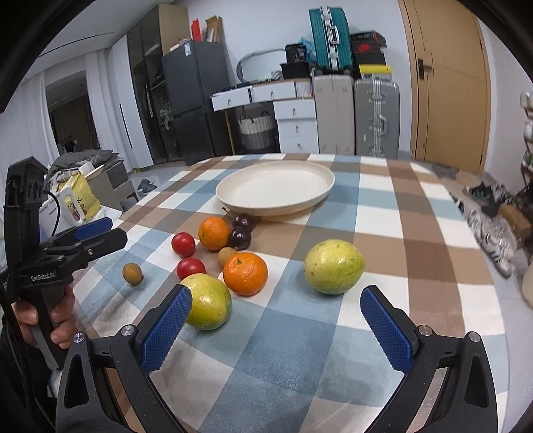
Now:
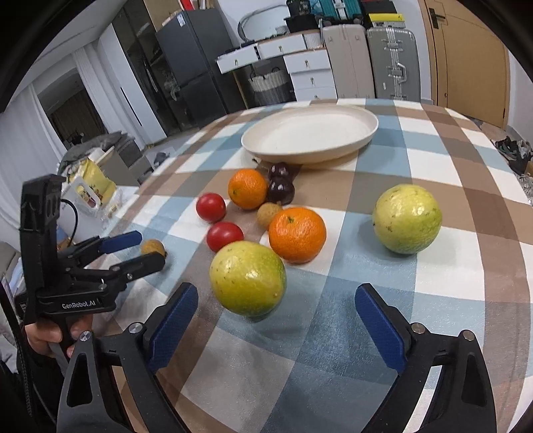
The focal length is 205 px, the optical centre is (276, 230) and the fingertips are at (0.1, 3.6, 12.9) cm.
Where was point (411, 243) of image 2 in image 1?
[330, 286]
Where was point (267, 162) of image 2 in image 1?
[234, 212]
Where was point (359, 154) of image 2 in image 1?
[313, 209]
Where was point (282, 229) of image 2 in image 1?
[232, 268]
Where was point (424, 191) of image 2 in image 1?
[346, 244]
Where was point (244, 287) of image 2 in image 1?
[198, 305]
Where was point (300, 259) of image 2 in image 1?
[245, 293]
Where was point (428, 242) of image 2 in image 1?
[347, 285]
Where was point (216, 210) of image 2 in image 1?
[187, 247]
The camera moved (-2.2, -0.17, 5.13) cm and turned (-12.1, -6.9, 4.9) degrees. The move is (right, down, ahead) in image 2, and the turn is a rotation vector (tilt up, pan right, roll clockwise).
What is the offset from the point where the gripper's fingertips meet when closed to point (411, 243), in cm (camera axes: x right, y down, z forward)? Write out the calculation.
Match in image 1: (330, 286)
Lens distortion: too large to triangulate
Depth: about 12.0 cm
Right of the camera: about 9.4 cm
Down from the camera: about 1.0 cm
From the fingertips = (right, down, depth) - fingertips = (9.4, 1.0, 12.0) - (0.1, 3.6, 12.9) = (9.3, -2.6, -0.9) cm
Is that point where the fingertips would close? no
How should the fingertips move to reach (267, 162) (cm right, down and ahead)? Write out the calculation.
Match in image 1: (234, 212)
Lens distortion: too large to triangulate
Depth: about 28.3 cm
Right of the camera: about -1.2 cm
Down from the camera: about -9.7 cm
From the fingertips = (right, down, depth) - fingertips = (-1.2, -9.7, 28.3) - (0.1, 3.6, 12.9) = (-1.3, -13.3, 15.4) cm
Is that point where the fingertips would close? no
